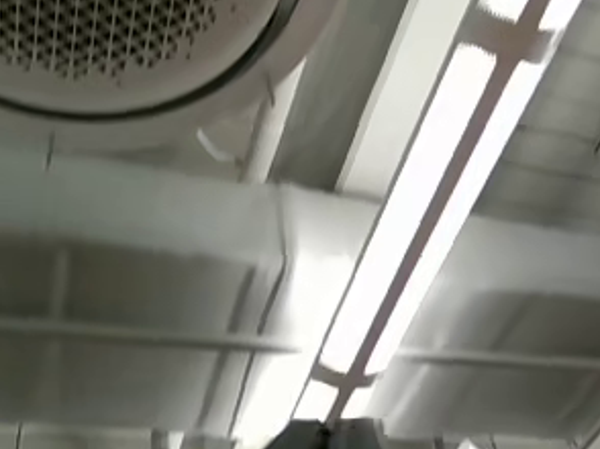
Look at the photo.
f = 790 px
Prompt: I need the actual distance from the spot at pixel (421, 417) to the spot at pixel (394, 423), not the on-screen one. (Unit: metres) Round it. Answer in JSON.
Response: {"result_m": 0.1}

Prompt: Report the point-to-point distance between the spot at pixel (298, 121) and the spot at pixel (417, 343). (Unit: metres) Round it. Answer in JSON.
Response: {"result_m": 0.9}

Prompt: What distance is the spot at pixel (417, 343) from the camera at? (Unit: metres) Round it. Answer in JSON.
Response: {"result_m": 2.6}

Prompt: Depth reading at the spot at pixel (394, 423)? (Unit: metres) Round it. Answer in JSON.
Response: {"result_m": 2.9}

